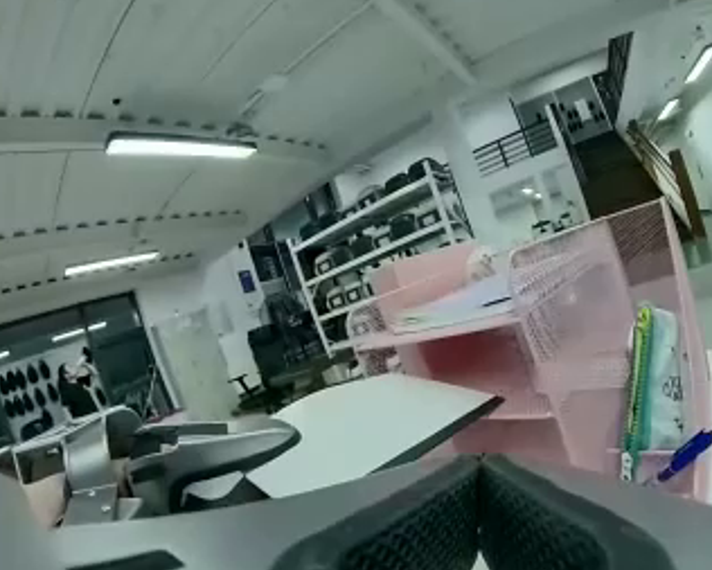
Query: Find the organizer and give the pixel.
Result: (557, 312)
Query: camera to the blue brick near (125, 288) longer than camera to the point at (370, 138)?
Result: I can't see the blue brick here.
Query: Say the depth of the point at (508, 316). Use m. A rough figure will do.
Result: The camera is separated from the point at (508, 316) by 0.2 metres.
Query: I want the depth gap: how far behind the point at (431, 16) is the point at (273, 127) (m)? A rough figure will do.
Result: The range offset of the point at (273, 127) beyond the point at (431, 16) is 1.2 metres.
